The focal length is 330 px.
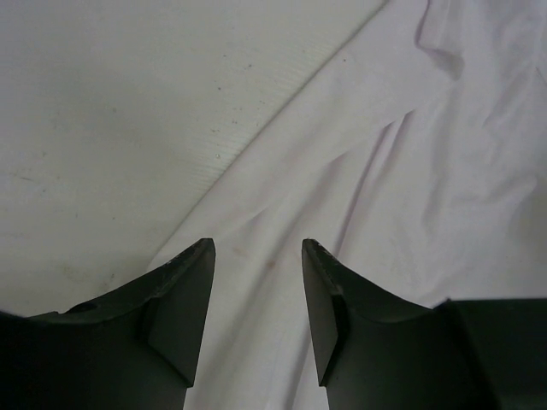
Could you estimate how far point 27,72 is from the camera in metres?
0.187

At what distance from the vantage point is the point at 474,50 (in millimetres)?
299

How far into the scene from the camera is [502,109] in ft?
1.004

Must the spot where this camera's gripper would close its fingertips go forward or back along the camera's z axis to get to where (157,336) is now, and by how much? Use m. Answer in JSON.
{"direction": "back", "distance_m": 0.071}

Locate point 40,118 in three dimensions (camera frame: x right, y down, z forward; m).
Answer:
(-0.129, -0.052, 0.187)

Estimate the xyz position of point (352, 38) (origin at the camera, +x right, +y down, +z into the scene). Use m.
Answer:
(0.067, -0.134, 0.258)

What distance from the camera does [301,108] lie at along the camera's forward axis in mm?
239

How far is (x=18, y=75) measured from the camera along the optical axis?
18.5 centimetres

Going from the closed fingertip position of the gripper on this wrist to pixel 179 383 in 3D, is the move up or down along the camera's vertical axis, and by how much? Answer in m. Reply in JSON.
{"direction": "down", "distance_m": 0.034}

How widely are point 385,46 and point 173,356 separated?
27.3 centimetres

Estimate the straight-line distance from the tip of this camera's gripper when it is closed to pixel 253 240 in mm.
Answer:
73

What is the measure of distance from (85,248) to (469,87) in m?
0.330

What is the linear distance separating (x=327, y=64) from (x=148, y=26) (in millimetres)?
127

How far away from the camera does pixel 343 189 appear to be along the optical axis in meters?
0.245

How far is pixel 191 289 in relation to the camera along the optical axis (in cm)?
11.0

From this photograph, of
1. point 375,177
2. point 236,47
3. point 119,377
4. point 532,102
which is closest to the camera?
point 119,377

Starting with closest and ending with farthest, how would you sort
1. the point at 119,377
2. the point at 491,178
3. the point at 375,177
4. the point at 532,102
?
the point at 119,377
the point at 375,177
the point at 491,178
the point at 532,102

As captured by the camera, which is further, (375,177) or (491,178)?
(491,178)

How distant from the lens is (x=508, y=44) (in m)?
0.314

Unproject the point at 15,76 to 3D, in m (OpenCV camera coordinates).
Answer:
(-0.141, -0.075, 0.185)

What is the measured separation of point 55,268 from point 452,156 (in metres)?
0.304

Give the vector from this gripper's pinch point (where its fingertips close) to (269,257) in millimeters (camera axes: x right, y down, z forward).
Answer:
(6, 16, 76)

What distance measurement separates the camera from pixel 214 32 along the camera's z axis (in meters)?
0.223

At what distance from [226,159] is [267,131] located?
3.6 cm

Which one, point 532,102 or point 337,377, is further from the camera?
point 532,102

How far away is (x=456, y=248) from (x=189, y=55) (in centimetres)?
25.6

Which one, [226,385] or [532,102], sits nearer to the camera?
[226,385]
